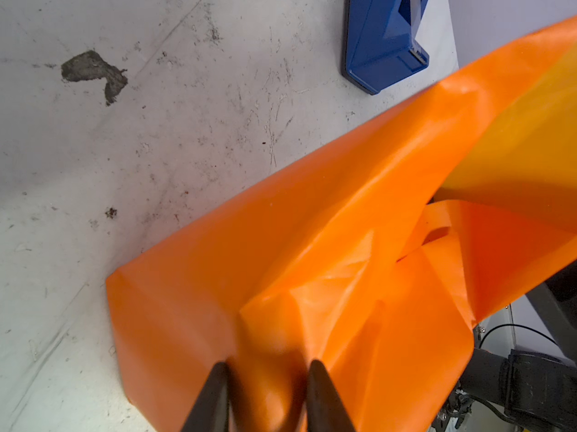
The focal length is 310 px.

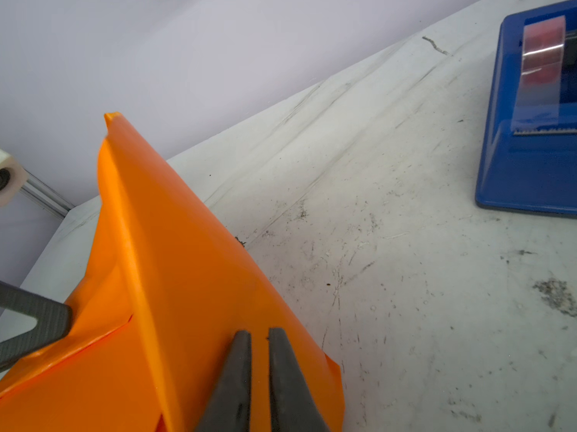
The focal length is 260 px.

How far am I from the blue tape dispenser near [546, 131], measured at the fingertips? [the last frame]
around 192 millimetres
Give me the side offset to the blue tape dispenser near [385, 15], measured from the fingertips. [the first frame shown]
112 millimetres right
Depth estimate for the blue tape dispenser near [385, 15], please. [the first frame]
around 288 millimetres
